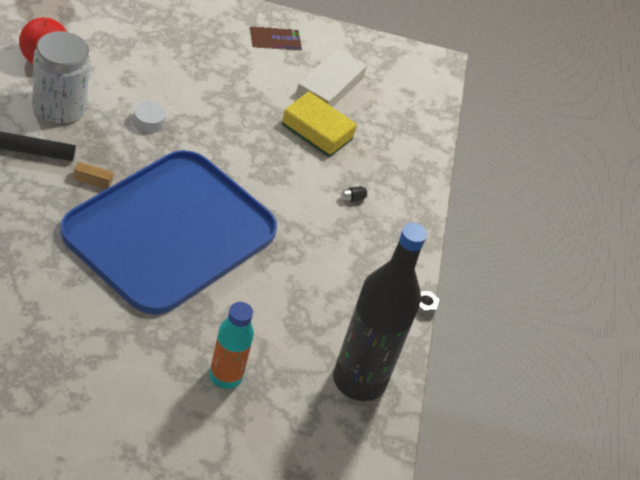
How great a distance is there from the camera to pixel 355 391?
5.586 feet

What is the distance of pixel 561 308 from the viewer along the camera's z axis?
2886 mm

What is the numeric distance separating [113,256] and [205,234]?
0.462ft

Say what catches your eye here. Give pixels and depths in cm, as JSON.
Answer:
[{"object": "bottle", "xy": [381, 321], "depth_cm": 159.1}, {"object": "card", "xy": [275, 38], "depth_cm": 218.0}]

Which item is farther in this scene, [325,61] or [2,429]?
[325,61]

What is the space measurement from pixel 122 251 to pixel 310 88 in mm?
457

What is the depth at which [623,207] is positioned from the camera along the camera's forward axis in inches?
123.95

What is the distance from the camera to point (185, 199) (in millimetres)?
1892

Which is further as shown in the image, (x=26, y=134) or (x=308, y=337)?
(x=26, y=134)

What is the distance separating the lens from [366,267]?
1.877 meters

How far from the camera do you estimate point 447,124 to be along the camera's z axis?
83.51 inches

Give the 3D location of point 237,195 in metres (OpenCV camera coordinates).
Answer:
(-0.123, -0.067, 1.918)

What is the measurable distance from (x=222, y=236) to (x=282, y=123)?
268 millimetres

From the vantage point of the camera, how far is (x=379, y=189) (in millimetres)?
1989

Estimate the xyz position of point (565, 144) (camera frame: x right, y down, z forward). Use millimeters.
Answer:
(625, -243, 3263)

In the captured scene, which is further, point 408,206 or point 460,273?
point 460,273

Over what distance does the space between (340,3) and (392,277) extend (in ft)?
6.649

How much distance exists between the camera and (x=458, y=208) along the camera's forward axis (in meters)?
3.034
